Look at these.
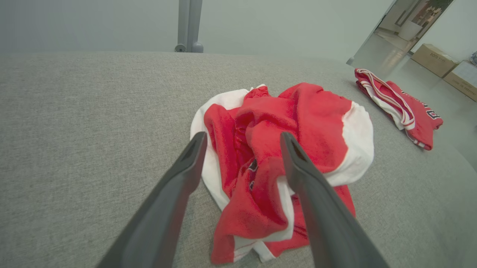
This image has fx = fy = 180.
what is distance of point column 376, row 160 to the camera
9.7 inches
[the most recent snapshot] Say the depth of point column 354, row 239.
2.1 inches
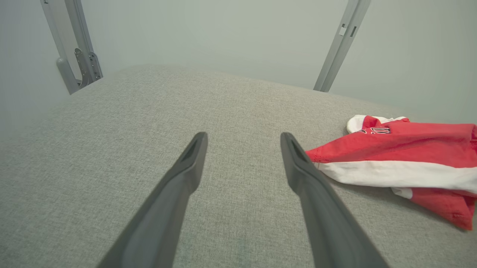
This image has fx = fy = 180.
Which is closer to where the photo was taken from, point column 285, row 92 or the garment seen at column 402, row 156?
the garment seen at column 402, row 156
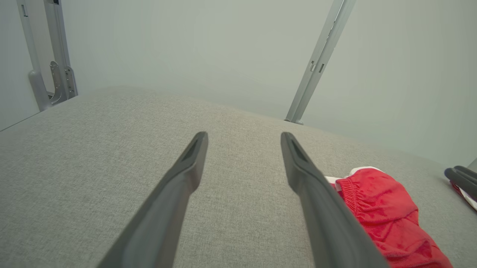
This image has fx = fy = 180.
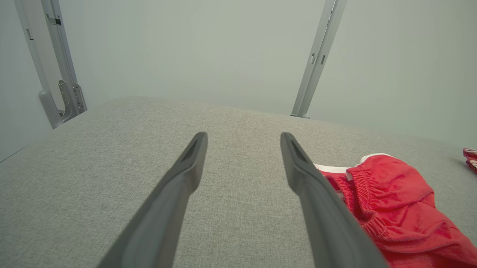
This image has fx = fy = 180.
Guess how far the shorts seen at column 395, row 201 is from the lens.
7.8 inches
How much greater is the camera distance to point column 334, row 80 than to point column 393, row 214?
19.2 inches
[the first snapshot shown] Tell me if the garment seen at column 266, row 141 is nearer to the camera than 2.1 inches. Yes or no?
no
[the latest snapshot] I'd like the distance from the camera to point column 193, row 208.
8.1 inches
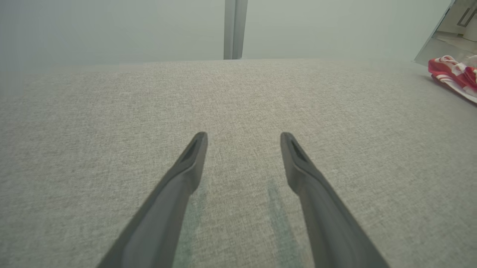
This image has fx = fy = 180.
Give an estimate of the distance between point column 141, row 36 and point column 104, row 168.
18.4 inches
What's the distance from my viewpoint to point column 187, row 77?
8.8 inches
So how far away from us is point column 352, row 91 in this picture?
9.2 inches
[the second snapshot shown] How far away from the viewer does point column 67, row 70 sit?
23.5 inches
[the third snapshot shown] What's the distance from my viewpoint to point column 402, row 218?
7.8 inches
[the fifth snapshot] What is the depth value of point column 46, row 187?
4.1 inches
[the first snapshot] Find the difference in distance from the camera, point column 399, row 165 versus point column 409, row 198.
1.4 inches
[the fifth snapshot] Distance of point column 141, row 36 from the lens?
18.2 inches
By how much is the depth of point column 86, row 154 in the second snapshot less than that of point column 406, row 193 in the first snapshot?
1.4 inches
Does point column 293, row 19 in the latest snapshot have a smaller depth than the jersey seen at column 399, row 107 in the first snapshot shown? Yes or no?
no
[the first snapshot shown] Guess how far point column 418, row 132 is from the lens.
12.4 inches
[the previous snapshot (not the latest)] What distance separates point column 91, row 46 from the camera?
24.7 inches
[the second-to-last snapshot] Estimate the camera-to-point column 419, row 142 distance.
16.8 inches
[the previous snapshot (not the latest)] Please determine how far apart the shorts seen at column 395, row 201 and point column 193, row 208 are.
9.0 inches
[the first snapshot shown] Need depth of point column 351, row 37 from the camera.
33.2 inches
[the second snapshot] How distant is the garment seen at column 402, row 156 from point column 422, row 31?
25.1 inches
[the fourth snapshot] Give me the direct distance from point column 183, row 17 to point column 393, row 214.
27.1 inches
